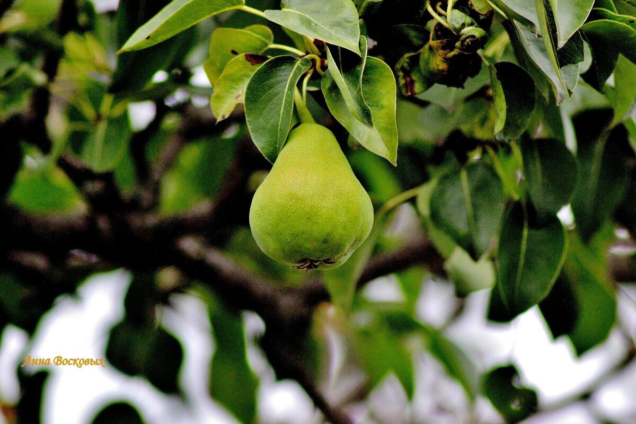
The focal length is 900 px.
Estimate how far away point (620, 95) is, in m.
0.518
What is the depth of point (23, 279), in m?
0.815
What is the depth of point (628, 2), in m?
0.509
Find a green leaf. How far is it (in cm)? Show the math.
Pixel: (598, 170)
Edges: (588, 239), (602, 109)
Span in the image = √((602 − 588)² + (239 − 109)²) = 131 px
Physical span ≈ 8.9 cm
Depth = focal length × physical span / span in the image = 900 × 8.9 / 131 = 61.1 cm
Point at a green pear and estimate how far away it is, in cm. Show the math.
Pixel: (310, 203)
Edges: (309, 268), (312, 123)
Span in the image = √((312 − 309)² + (268 − 123)²) = 145 px
Physical span ≈ 7.8 cm
Depth = focal length × physical span / span in the image = 900 × 7.8 / 145 = 48.4 cm
